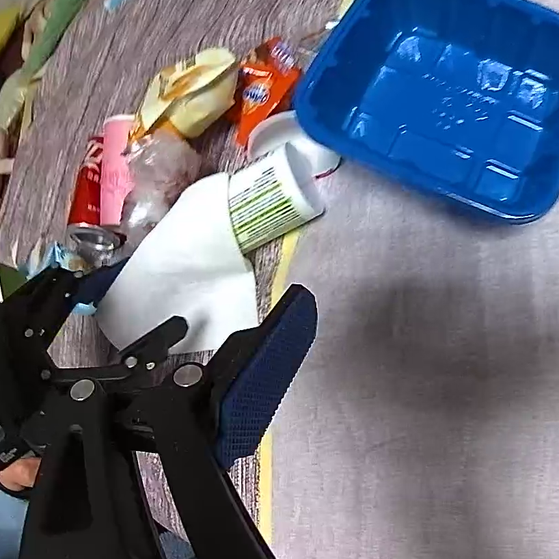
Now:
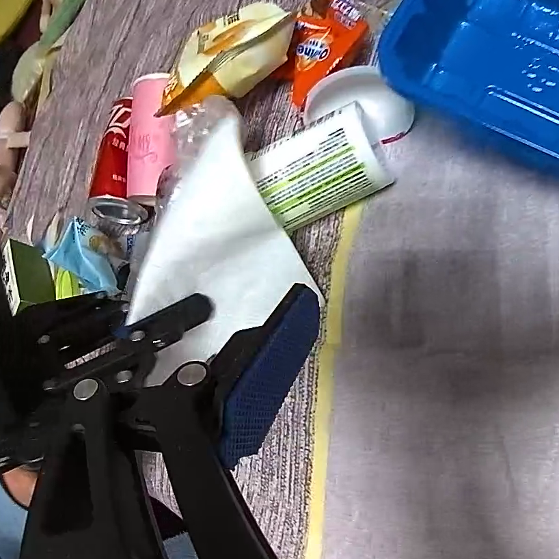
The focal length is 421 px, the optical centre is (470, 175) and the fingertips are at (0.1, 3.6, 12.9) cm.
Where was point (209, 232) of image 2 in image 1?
[180, 256]
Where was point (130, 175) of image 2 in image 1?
[103, 206]
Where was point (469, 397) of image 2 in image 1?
[393, 405]
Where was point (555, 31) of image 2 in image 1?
[468, 71]
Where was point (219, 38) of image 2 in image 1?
[176, 83]
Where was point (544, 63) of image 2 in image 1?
[455, 102]
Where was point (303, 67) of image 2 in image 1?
[247, 110]
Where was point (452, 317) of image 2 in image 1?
[372, 333]
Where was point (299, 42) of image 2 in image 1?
[245, 87]
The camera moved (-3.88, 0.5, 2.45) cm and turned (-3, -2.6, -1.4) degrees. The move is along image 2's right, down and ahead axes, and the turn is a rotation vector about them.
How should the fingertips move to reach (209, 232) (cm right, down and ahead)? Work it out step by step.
Match in image 1: (180, 256)
Lens distortion: too large to triangulate
Depth by eye ≈ 18.8 cm
Right of the camera ≈ -13.6 cm
Down from the camera ≈ 2.9 cm
Offset = (right, down, depth) - fingertips = (-13.6, 2.9, 18.8) - (0.1, 3.6, 12.9) = (-13.7, -0.7, 5.9) cm
Would closing now pinch that exact spot? no
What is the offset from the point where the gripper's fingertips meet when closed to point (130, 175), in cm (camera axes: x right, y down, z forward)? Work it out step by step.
Match in image 1: (103, 206)
Lens distortion: too large to triangulate
Depth by eye ≈ 22.5 cm
Right of the camera ≈ -23.9 cm
Down from the camera ≈ 0.0 cm
Offset = (right, down, depth) - fingertips = (-23.9, 0.0, 22.5) - (0.1, 3.6, 12.9) = (-24.0, -3.6, 9.6) cm
Would closing now pinch that exact spot? no
